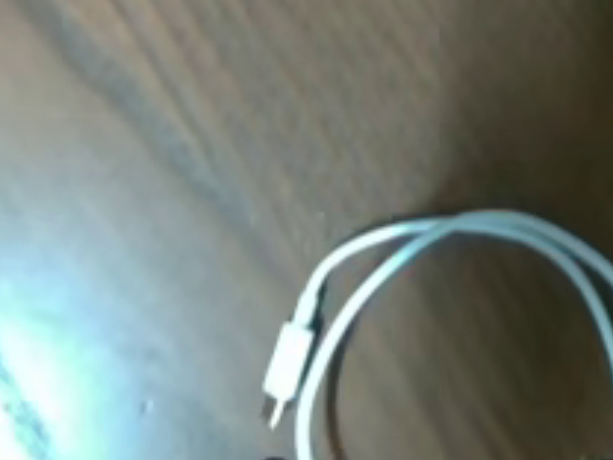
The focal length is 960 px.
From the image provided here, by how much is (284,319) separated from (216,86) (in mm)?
59

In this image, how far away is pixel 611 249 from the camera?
240mm

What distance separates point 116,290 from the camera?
0.24 metres

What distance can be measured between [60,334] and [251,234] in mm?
50

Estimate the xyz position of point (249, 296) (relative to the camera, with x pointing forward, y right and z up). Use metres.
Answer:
(0.238, -0.013, -0.016)

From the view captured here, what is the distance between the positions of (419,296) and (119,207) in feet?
0.25

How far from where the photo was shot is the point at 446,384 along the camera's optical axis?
0.24 meters

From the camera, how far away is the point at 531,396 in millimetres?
240

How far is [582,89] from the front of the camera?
0.781ft

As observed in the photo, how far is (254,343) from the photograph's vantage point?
23.8 centimetres

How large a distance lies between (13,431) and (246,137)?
3.44 inches

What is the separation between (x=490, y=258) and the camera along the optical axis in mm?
239

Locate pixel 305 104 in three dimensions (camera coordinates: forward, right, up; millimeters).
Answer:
(236, 0, 31)

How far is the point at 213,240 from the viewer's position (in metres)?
0.24

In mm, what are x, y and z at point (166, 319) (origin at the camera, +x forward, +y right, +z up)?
(237, -32, -21)

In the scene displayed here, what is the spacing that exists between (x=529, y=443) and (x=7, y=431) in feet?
0.41

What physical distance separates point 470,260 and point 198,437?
0.08 metres

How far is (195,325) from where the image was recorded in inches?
9.35
